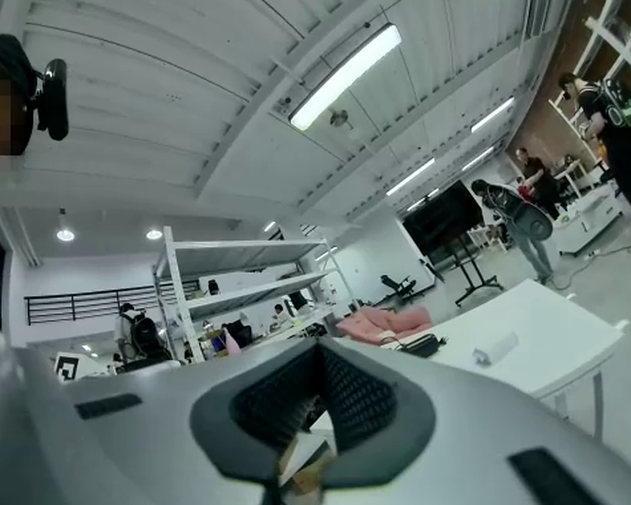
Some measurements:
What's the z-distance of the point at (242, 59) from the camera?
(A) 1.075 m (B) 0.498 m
A
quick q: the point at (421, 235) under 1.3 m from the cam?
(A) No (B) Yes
A
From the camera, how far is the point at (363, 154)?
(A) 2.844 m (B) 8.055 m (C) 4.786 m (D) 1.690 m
A
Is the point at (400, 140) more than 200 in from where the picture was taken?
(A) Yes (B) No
B
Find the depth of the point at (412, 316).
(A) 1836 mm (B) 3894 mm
A
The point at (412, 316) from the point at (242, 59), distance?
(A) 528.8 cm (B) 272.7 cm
B
